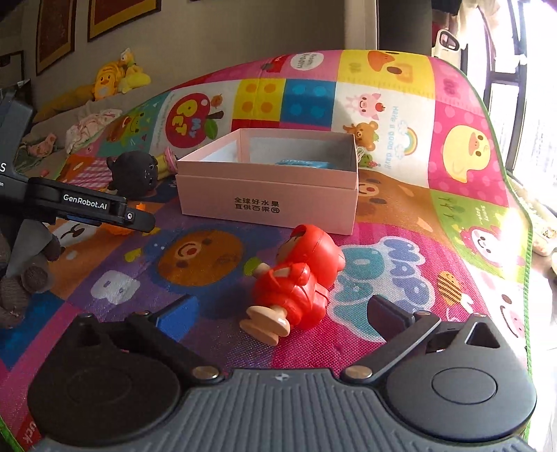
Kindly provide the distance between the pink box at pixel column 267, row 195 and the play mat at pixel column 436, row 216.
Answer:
280 millimetres.
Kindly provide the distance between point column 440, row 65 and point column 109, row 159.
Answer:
668 millimetres.
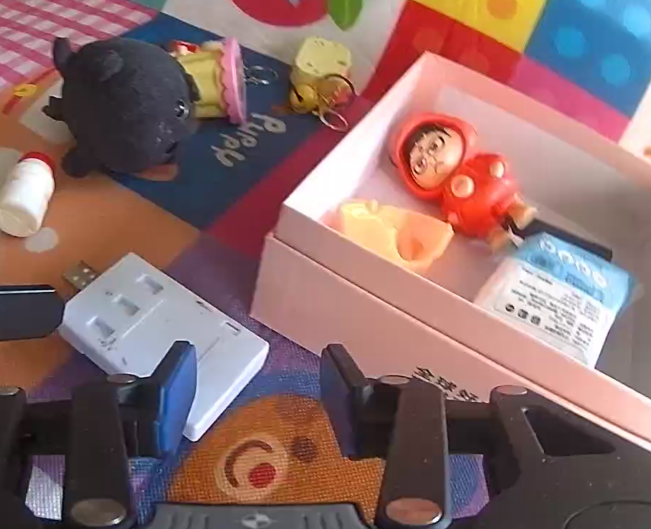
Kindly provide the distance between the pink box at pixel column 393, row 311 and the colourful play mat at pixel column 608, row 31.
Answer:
303 millimetres.
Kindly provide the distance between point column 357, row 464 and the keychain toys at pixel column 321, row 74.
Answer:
264 millimetres.
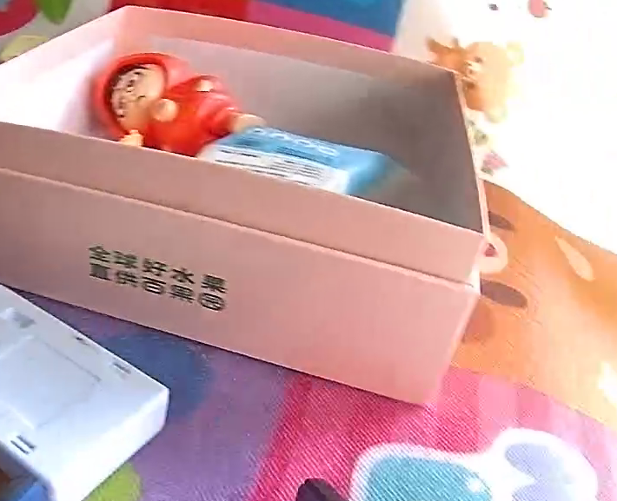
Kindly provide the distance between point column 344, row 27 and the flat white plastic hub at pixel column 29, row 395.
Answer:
336 millimetres.
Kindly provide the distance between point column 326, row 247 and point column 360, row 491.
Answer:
74 millimetres.
